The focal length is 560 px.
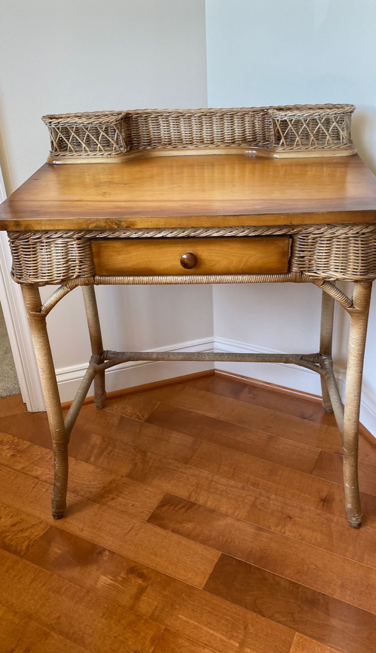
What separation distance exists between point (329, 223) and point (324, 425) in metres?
0.90

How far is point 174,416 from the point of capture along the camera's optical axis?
6.13 feet

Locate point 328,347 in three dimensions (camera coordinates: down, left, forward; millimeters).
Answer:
(65, -428, 1709)

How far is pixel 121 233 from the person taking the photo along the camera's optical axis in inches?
43.7

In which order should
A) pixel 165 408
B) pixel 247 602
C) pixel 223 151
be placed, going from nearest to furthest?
pixel 247 602, pixel 223 151, pixel 165 408

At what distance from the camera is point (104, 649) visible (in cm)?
118

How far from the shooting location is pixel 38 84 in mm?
1532

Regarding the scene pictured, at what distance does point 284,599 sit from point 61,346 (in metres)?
1.03

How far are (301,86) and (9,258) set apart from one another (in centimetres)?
98

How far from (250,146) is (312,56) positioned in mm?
298

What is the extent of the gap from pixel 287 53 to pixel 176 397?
1.14 m

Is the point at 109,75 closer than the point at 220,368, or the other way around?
the point at 109,75

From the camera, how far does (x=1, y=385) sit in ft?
6.85

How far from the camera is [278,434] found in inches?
69.2

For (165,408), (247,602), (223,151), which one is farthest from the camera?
(165,408)

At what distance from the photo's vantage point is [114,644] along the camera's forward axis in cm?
119

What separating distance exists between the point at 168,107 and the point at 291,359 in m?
0.84

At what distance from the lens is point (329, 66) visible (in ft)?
4.84

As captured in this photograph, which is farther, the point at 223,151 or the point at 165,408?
the point at 165,408

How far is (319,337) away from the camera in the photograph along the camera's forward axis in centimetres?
177

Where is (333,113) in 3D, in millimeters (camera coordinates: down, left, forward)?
(-523, -357, 1357)

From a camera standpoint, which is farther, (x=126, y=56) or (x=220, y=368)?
(x=220, y=368)

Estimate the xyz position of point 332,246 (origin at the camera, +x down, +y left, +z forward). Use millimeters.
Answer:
(-159, -286, 1106)
